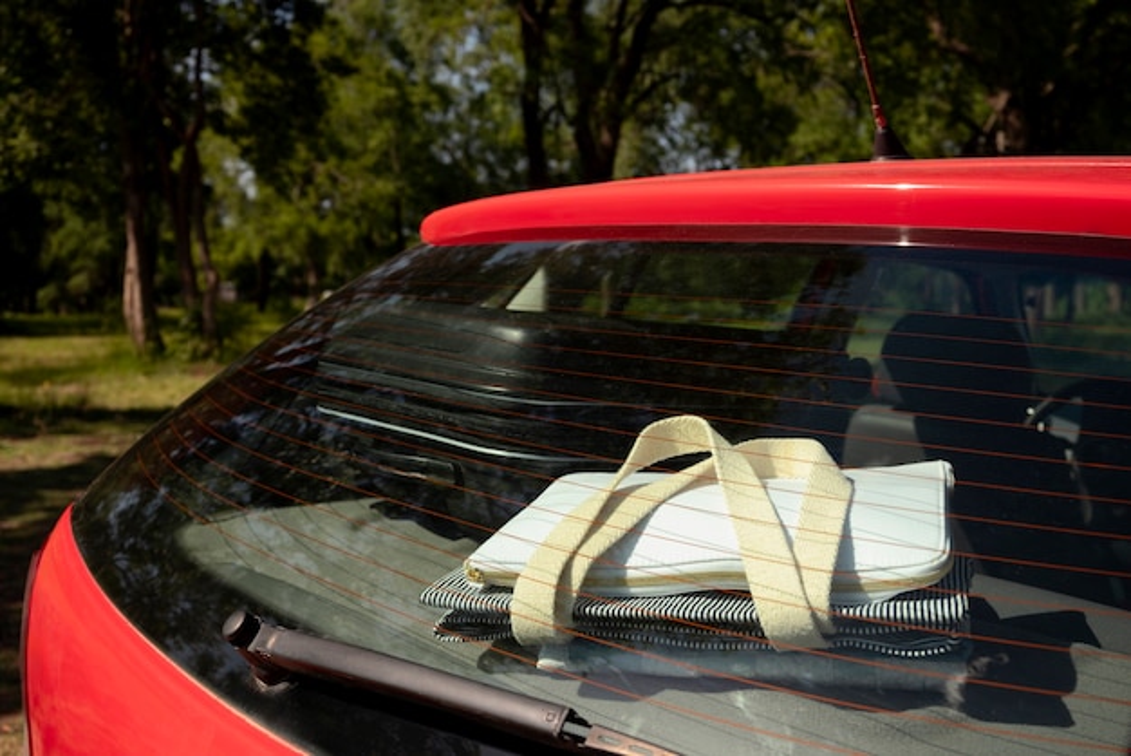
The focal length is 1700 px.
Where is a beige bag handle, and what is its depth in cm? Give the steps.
Position in the image: (750, 514)
Opposite edges: (526, 565), (844, 510)
Span in pixels = √((844 − 526)² + (565 − 510)²) = 323 px
Actual span ≈ 22.3 cm
Distance from the camera = focal length × actual span ÷ span in pixels = 1700 × 22.3 ÷ 323 = 117.4 cm
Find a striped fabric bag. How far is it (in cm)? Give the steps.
Position in the image: (719, 557)
Opposite edges: (427, 590), (958, 557)
Span in pixels = √((958 − 427)² + (590 − 557)²) = 532 px
Actual span ≈ 36.5 cm
Distance from the camera = focal length × actual span ÷ span in pixels = 1700 × 36.5 ÷ 532 = 116.6 cm
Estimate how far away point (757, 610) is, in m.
1.118
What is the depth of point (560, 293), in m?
1.459
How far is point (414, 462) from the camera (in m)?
1.399
